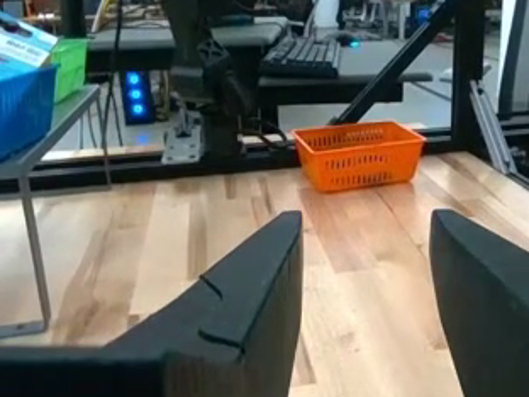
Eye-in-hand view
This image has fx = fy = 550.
Input: The orange tray at <358, 155> — how wide is it in reality? Tell me briefly.
Output: It measures about 15.2 centimetres.
Input: Need depth of the orange tray at <358, 155> from the camera. Tell me briefly.
Output: It's about 66.5 centimetres away.
